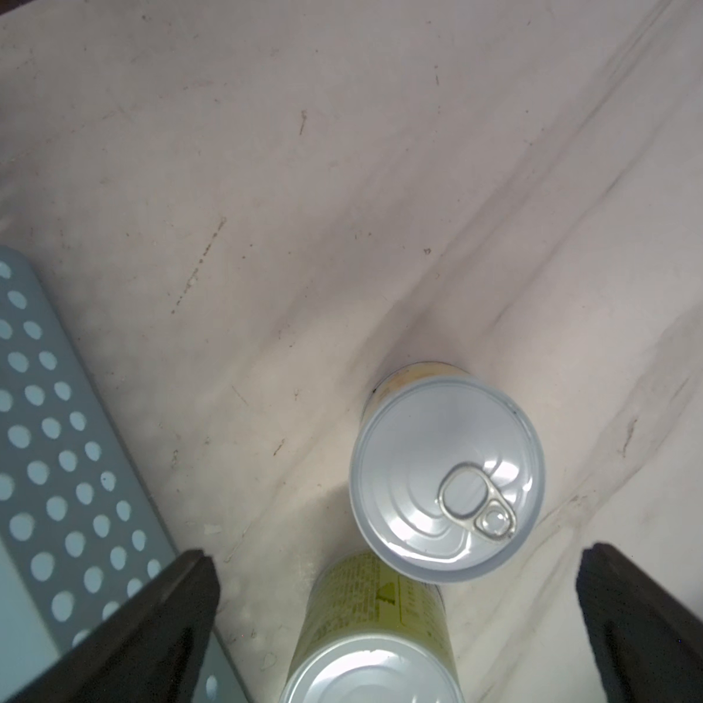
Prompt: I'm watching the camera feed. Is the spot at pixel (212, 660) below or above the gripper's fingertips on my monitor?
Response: In the image, the spot at pixel (212, 660) is below the gripper's fingertips.

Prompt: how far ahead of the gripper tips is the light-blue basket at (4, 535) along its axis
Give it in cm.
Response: That'd be 2.5 cm.

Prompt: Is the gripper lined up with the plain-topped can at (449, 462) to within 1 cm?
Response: No.

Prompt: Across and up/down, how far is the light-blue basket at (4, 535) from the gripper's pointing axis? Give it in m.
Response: Move the gripper 0.127 m to the left and 0.021 m down.

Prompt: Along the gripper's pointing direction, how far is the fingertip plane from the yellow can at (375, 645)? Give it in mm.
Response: 25 mm along the approach axis.

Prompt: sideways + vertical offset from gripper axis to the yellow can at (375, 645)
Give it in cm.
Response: In gripper coordinates, pointing the fingers straight at the yellow can at (375, 645) calls for a shift of 0.8 cm to the left and 7.7 cm down.

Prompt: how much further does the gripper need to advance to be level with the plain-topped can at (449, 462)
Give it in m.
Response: I'd say 0.055 m.

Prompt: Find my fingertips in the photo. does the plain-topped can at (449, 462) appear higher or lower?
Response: The plain-topped can at (449, 462) is higher in the photo.

